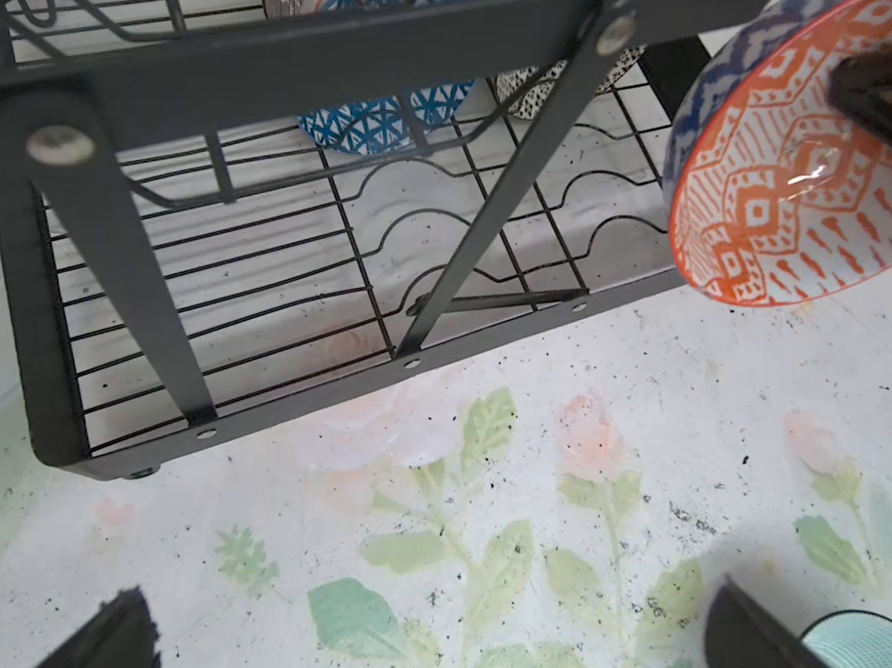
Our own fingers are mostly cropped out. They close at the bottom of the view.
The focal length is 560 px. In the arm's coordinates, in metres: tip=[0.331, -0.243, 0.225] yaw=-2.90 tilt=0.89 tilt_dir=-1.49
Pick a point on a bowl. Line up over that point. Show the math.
Bowl: pixel (772, 186)
Going straight down, the gripper lands at: (346, 588)
Gap right in the image ≈ 0.157 m
Gap up in the image ≈ 0.141 m
Image right, in the arm's axes = (cos(yaw), sin(yaw)) = (cos(-2.90), sin(-2.90)) = (-0.971, -0.239)
Image up, in the arm's axes = (-sin(yaw), cos(yaw)) = (0.239, -0.971)
Move = gap right · image right + gap up · image up = 0.157 · (-0.971, -0.239) + 0.141 · (0.239, -0.971) = (-0.119, -0.174) m
Target = tip + move = (0.331, -0.243) + (-0.119, -0.174) = (0.212, -0.417) m
Distance to move = √((-0.119)² + (-0.174)²) = 0.211 m
Lined up already (within 0.02 m)? 0.211 ≥ 0.02, so no
